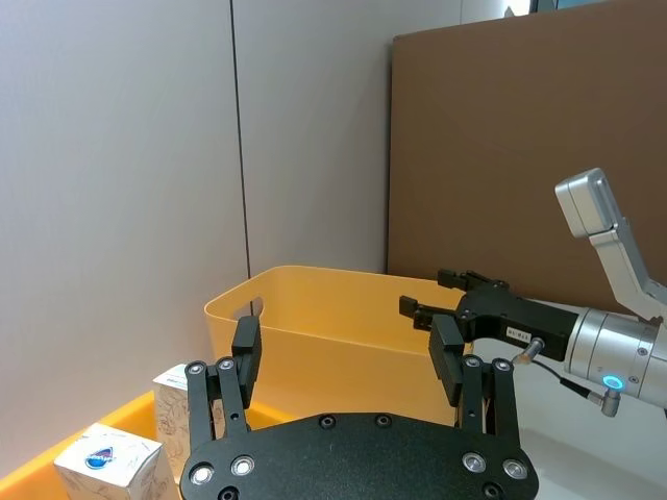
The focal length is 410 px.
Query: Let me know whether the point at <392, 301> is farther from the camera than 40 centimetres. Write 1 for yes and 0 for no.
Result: 1
